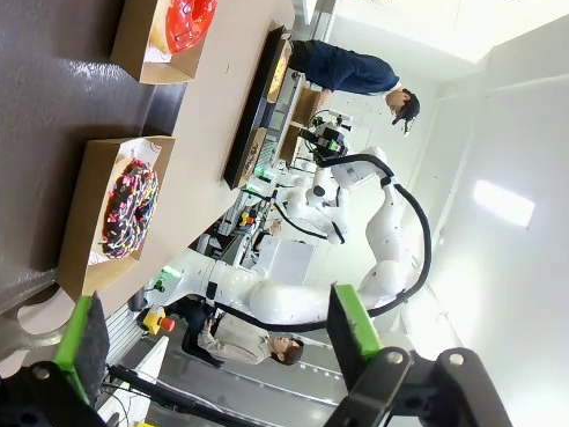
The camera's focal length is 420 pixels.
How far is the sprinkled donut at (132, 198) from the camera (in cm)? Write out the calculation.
Physical span ≈ 9.3 cm
Edges: (118, 259), (141, 160)
Span in the image = sqrt((141 - 118)^2 + (259 - 160)^2) = 102 px
Distance from the camera = focal length * physical span / span in the image = 420 * 9.3 / 102 = 38.3 cm
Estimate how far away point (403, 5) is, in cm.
448.4
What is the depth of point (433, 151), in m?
4.744
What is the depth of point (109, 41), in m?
0.304
